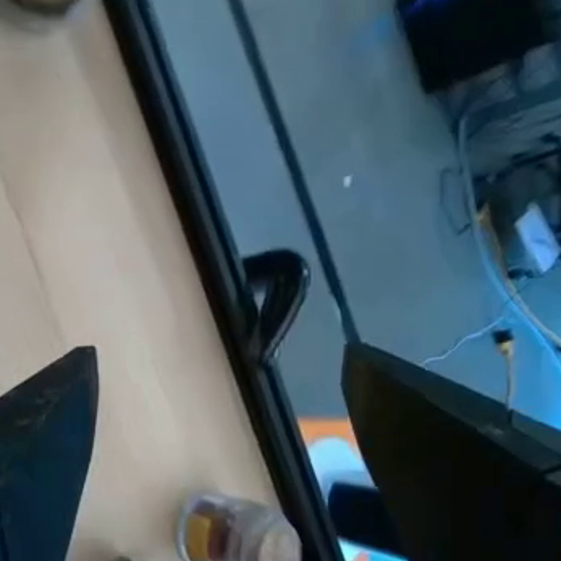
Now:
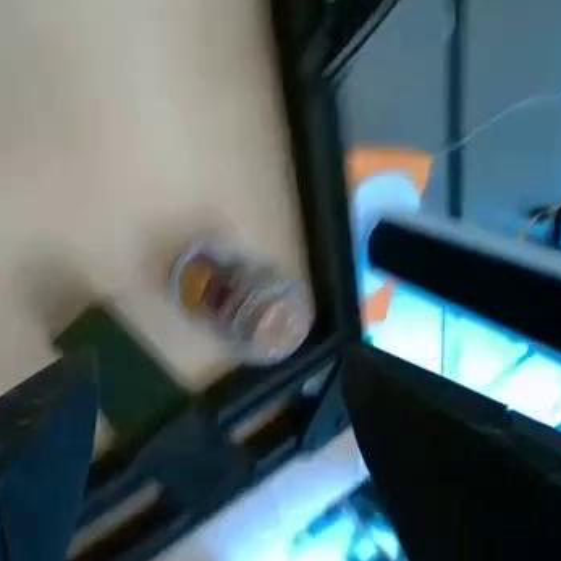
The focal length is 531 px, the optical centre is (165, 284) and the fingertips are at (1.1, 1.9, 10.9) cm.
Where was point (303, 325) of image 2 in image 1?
[295, 552]
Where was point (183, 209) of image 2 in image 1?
[179, 468]
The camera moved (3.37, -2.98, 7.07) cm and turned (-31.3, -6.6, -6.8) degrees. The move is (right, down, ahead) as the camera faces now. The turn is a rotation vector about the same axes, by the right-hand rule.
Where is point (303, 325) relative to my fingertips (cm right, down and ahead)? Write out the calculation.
In image 1: (295, 552)
Lens distortion: small
Corrected for the turn = (295, 552) rotated by (31.3, 6.6, 6.8) degrees = (331, 261)
Parallax in y = 261 - 325 = -64 px
Pixels from centre = 261 - 284 = -23 px
Depth = (focal length × move down - pixels from centre × move ahead) / parallax = (531 × (-2.98) - (-23) × 7.07) / (-64) = (-1582.38 - (-162.61)) / (-64) = -1419.77 / (-64) = 22.2 cm
Right of the camera = (x - centre x) × depth / focal length = (303 - 165) × 22.2 / 531 = 5.8 cm
Down from the camera = (y - centre y) × depth / focal length = (325 - 284) × 22.2 / 531 = 1.7 cm
Offset = (right, down, depth) - fingertips = (5.8, 1.7, 22.2) - (1.1, 1.9, 10.9) = (4.7, -0.2, 11.3) cm
If I closed now, would that point be between the fingertips? no
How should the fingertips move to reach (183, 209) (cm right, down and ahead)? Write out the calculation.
In image 1: (179, 468)
Lens distortion: small
Corrected for the turn = (179, 468) rotated by (31.3, 6.6, 6.8) degrees = (236, 174)
Parallax in x = 236 - 183 = 53 px
Pixels from centre = 236 - 165 = 71 px
Depth = (focal length × move right - pixels from centre × move ahead) / parallax = (531 × 3.37 - 71 × 7.07) / 53 = (1789.47 - 501.97) / 53 = 1287.5 / 53 = 24.3 cm
Right of the camera = (x - centre x) × depth / focal length = (183 - 165) × 24.3 / 531 = 0.8 cm
Down from the camera = (y - centre y) × depth / focal length = (209 - 284) × 24.3 / 531 = -3.4 cm
Offset = (right, down, depth) - fingertips = (0.8, -3.4, 24.3) - (1.1, 1.9, 10.9) = (-0.3, -5.3, 13.4) cm
If I closed now, would that point be between the fingertips? no
